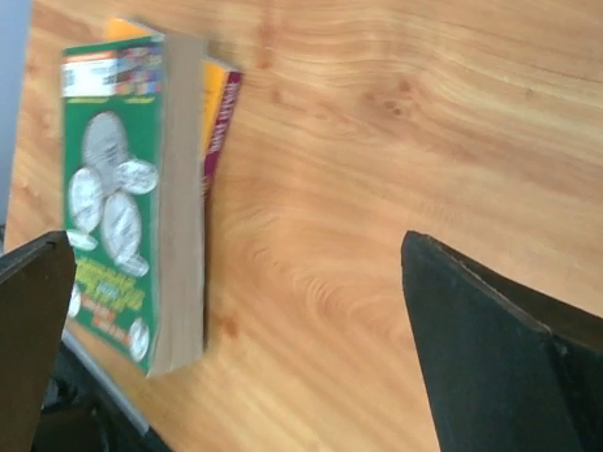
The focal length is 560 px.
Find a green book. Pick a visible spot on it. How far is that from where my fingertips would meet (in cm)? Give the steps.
Where the fingertips would meet: pixel (214, 249), depth ~ 14.9 cm
Green book: pixel (133, 80), depth ~ 33.4 cm
Forward = object depth - fingertip depth = 33.4 - 14.9 = 18.5 cm
Right of the fingertips ~ -5.6 cm
Down from the fingertips ~ -7.9 cm
Straight-line distance = sqrt(forward**2 + right**2 + down**2) = sqrt(18.5**2 + (-5.6)**2 + (-7.9)**2) = 20.9 cm
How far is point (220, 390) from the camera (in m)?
0.349
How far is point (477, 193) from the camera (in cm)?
22.7
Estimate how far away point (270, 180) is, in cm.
31.3
